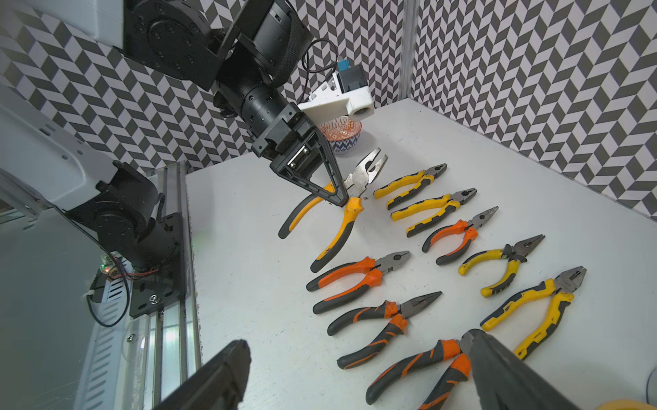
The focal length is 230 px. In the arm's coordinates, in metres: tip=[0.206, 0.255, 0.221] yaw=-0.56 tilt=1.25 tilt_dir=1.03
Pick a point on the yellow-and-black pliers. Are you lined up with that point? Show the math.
Yellow-and-black pliers: pixel (350, 213)
Going straight down, the gripper lands: below the picture
Error right in the picture ~ 0.001 m
Error up in the picture ~ 0.147 m
Picture right, in the arm's axes = (cos(yaw), sin(yaw)) = (cos(-0.56), sin(-0.56)) = (0.847, -0.531)
Picture up, in the arm's axes = (-sin(yaw), cos(yaw)) = (0.531, 0.847)
Move = error right * picture right + error up * picture up = 0.001 * (0.847, -0.531) + 0.147 * (0.531, 0.847) = (0.079, 0.124) m
Goal = tip + move = (0.206, 0.255) + (0.079, 0.124) = (0.285, 0.379) m
Length of the move = sqrt(0.079**2 + 0.124**2) = 0.147 m
Lined up (within 0.02 m)? 0.147 >= 0.02, so no
